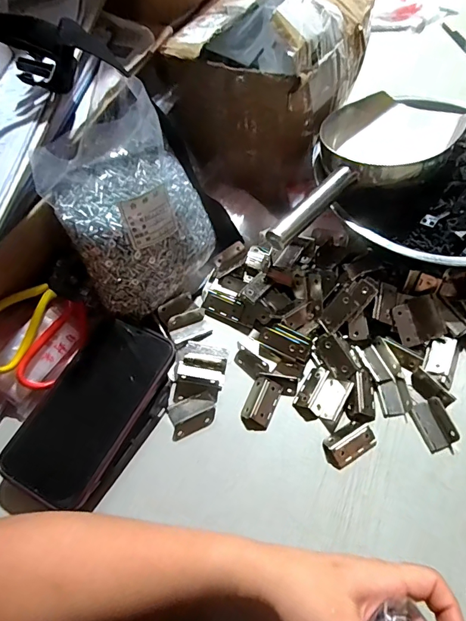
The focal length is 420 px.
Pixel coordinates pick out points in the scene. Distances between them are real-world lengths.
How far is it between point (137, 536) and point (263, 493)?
11.1cm

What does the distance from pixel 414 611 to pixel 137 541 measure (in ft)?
0.617

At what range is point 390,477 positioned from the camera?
35.3 centimetres

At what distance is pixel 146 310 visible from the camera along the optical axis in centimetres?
40.5

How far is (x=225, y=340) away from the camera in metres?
0.420

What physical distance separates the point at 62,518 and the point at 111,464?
61mm

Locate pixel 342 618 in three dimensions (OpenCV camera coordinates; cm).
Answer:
(6.2, 17.4, 23.5)

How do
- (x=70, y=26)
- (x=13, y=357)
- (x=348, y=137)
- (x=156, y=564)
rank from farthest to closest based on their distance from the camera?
(x=348, y=137) → (x=13, y=357) → (x=70, y=26) → (x=156, y=564)

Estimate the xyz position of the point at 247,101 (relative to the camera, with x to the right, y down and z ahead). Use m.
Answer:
(0.014, -0.209, 0.417)

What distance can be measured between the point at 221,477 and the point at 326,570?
0.390 feet

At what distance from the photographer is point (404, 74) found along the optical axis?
626 millimetres

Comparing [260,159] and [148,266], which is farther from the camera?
[260,159]

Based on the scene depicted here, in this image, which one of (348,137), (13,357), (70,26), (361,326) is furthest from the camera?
(348,137)

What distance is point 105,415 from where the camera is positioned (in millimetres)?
442

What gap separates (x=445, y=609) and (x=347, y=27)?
509 mm

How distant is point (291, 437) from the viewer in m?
0.369

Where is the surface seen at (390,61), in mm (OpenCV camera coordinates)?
(242, -383, 640)

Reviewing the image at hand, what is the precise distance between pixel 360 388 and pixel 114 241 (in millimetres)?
253

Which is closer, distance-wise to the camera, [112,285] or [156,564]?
[156,564]

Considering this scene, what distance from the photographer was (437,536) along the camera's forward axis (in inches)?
12.95

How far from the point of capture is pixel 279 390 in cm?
38.6

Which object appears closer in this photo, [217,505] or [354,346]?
[217,505]

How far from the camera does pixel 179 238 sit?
0.376m
